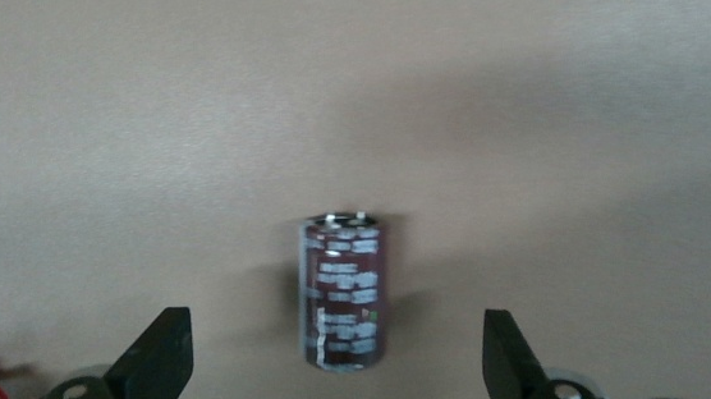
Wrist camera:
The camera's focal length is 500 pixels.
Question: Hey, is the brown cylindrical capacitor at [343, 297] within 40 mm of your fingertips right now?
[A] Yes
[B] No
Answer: [A]

